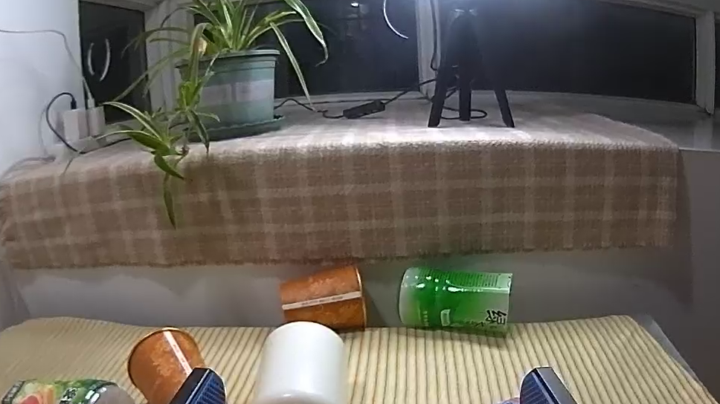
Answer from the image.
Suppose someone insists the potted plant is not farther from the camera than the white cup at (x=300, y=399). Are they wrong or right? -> wrong
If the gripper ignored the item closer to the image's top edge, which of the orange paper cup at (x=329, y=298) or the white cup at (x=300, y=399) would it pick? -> the white cup
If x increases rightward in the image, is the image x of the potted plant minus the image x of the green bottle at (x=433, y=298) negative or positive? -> negative
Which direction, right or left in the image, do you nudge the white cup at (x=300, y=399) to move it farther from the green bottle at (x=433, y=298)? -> left
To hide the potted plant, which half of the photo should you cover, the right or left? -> left
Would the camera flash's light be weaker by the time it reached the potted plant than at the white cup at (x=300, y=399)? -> yes
